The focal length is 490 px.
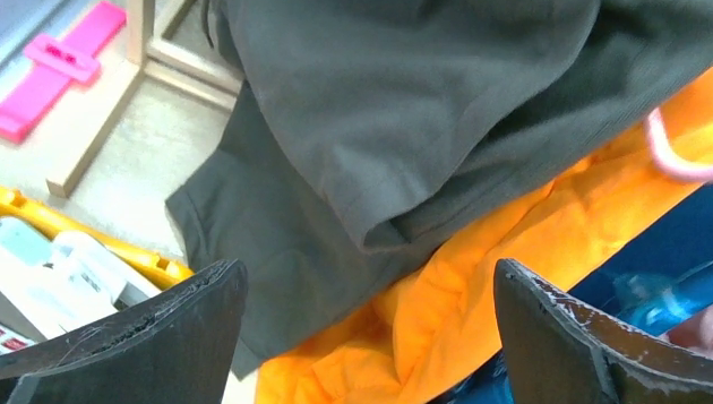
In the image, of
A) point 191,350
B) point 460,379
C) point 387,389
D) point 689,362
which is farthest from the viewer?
point 387,389

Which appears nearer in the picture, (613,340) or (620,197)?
(613,340)

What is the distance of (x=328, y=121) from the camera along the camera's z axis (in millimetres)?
225

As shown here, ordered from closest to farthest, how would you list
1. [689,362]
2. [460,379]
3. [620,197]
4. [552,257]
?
[689,362] < [620,197] < [552,257] < [460,379]

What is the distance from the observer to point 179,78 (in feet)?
1.44

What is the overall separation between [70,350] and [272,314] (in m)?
0.30

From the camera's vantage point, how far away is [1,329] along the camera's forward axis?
0.956ft

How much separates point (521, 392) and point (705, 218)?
0.08 meters

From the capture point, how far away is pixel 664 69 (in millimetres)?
120

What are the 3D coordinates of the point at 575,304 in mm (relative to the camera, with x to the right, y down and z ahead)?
(47, 22, 101)

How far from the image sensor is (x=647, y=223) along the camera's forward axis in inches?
5.40

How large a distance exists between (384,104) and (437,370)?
129mm

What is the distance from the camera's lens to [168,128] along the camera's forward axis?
1.414ft

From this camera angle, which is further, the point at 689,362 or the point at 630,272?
the point at 630,272

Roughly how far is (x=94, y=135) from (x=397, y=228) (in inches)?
10.92

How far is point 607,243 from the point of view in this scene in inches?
5.74

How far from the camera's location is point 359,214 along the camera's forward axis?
20.3cm

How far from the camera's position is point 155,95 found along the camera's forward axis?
0.44 meters

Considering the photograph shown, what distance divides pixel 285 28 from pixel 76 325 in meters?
0.20

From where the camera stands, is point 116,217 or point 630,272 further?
point 116,217

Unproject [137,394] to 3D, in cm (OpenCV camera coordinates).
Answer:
(-3.9, 3.4, 9.0)

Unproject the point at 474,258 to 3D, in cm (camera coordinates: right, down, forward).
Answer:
(5.3, 2.5, 21.6)

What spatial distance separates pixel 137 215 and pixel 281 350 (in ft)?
0.51
